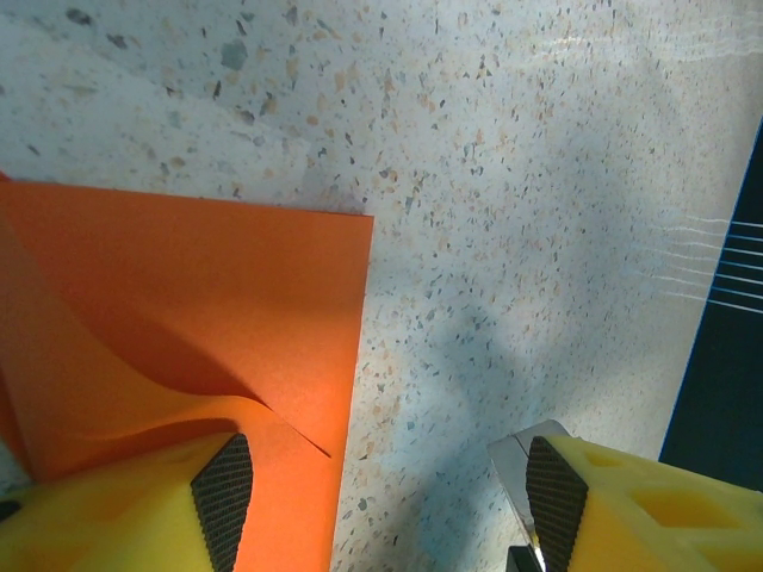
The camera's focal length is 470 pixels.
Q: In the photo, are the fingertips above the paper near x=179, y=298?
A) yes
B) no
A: B
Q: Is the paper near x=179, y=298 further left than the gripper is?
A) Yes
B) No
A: A
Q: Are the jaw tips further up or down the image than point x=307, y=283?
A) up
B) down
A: B
